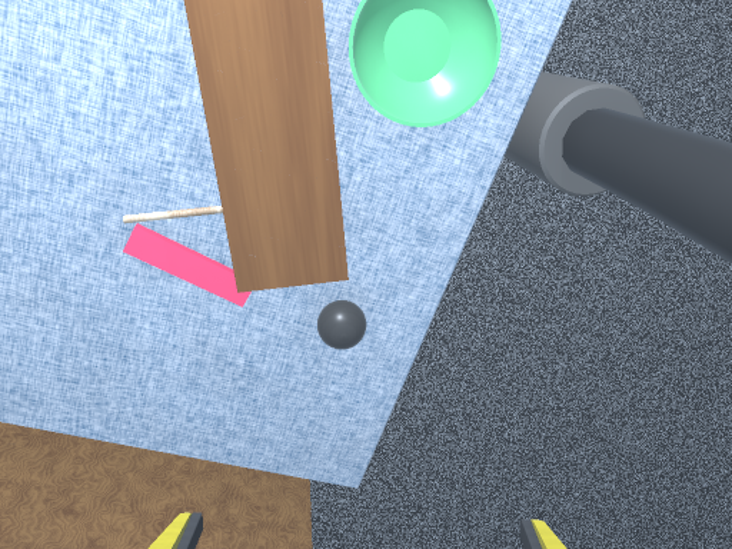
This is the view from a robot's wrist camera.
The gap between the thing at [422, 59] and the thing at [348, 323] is 0.15 metres.
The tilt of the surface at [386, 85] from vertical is 54°.
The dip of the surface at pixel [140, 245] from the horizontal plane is 0°.
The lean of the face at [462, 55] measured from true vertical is 56°.
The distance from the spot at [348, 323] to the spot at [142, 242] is 0.18 metres.
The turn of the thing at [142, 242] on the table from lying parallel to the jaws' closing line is 31°.
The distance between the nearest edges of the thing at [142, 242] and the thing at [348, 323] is 0.06 metres.
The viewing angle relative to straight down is 25°.
